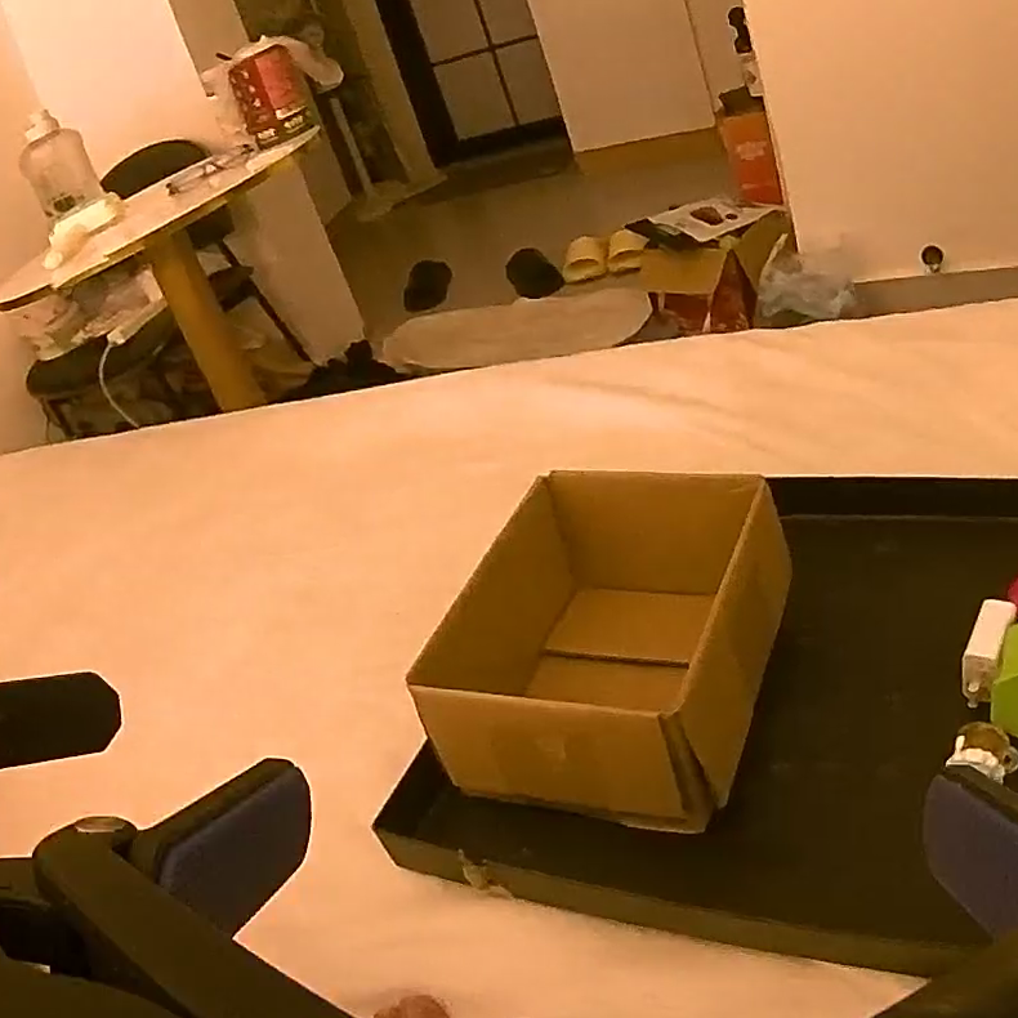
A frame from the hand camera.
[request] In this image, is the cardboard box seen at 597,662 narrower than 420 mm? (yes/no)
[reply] yes
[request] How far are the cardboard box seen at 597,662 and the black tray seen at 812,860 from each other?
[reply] Measured point to point, the cardboard box seen at 597,662 and the black tray seen at 812,860 are 205 mm apart.
